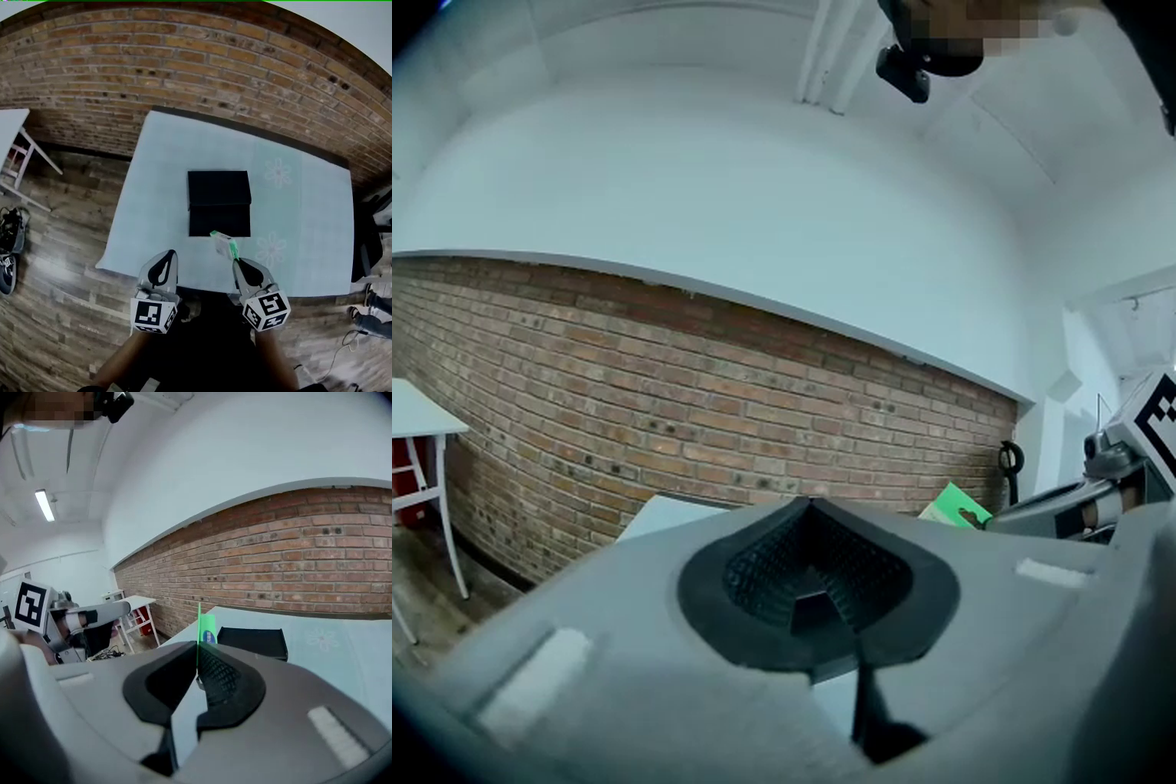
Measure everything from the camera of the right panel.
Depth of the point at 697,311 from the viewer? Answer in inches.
29.6in
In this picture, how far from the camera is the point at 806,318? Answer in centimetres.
73.3cm
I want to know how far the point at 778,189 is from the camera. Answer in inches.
26.9in
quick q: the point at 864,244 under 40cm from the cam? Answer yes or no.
no
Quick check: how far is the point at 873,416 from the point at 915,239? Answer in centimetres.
78.5cm
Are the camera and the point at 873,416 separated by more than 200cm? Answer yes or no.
no
